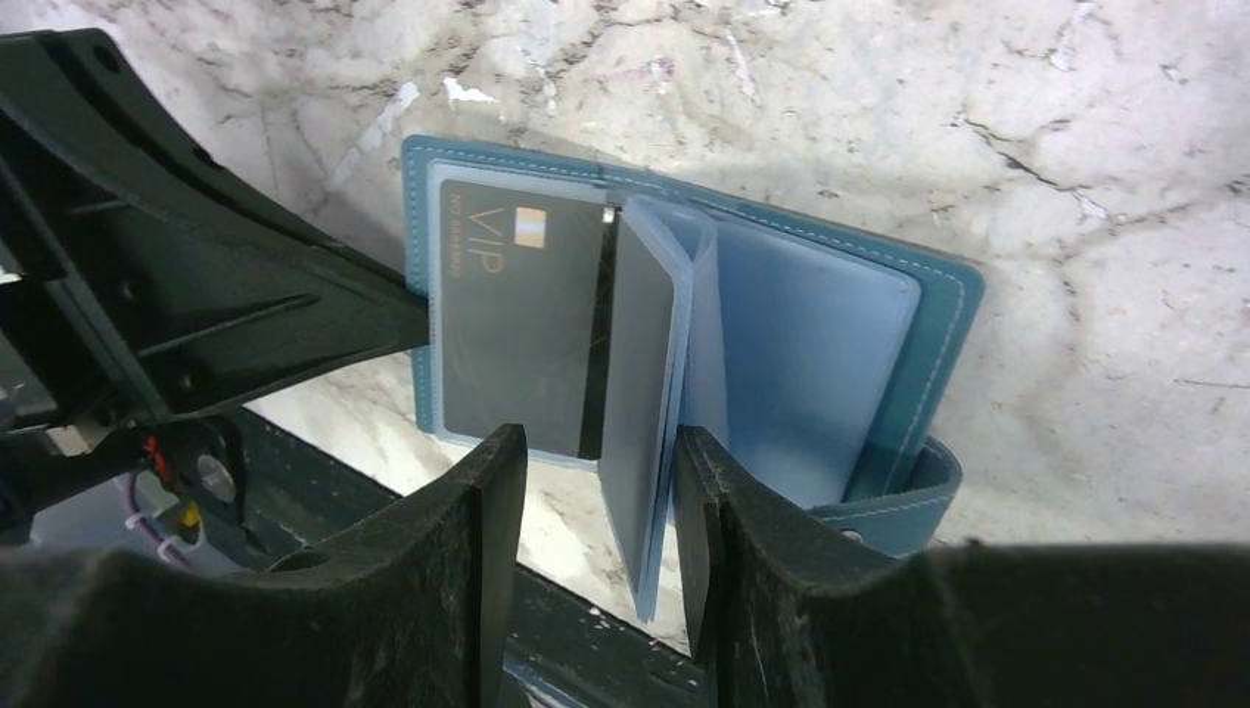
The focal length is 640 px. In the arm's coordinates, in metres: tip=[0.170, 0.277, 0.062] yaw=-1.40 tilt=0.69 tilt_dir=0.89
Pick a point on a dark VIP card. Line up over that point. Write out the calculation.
Dark VIP card: at (522, 251)
Where the gripper would land: (625, 416)
Error right in the image ≈ -0.043 m
Error up in the image ≈ 0.033 m
Image right, in the arm's axes = (cos(yaw), sin(yaw)) = (cos(-1.40), sin(-1.40)) = (0.170, -0.985)
Image up, in the arm's axes = (-sin(yaw), cos(yaw)) = (0.985, 0.170)
Move = error right · image right + error up · image up = -0.043 · (0.170, -0.985) + 0.033 · (0.985, 0.170) = (0.025, 0.048) m
New position = tip + move = (0.170, 0.277) + (0.025, 0.048) = (0.195, 0.325) m
Distance to move = √(0.025² + 0.048²) = 0.054 m
Lined up before moving (within 0.02 m)? 0.054 ≥ 0.02, so no
